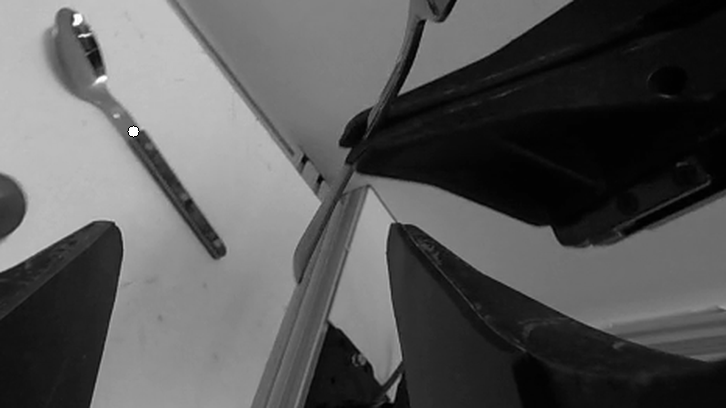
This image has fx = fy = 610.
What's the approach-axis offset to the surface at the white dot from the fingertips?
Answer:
0.220 m ahead.
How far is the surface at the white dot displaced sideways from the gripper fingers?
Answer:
Maybe 0.098 m left.
